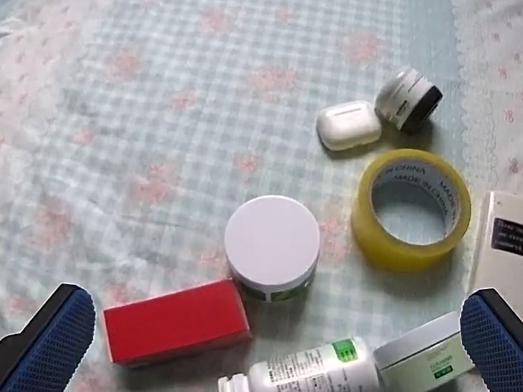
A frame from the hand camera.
Query: Where along the depth axis is the white pill bottle at (x=304, y=385), counting from the camera?
A: 519 millimeters
B: 261 millimeters
Result: B
Query: Say which is nearer to the lens: the small tilted silver-and-black jar at (x=409, y=101) or the red box at (x=178, y=322).
A: the red box
B: the small tilted silver-and-black jar
Result: A
Query: Seen from the camera, which is farther off, the bed at (x=65, y=73) or the yellow tape roll at (x=411, y=209)?
A: the yellow tape roll
B: the bed
Result: B
Query: Say which is more distant from the camera: the white earbud case at (x=349, y=126) or the white-lidded jar at (x=273, y=247).
A: the white earbud case
B: the white-lidded jar
Result: A
Query: What's the white earbud case at (x=349, y=126)'s width?
A: 123 millimeters
B: 29 millimeters
C: 14 millimeters
D: 60 millimeters
Result: D
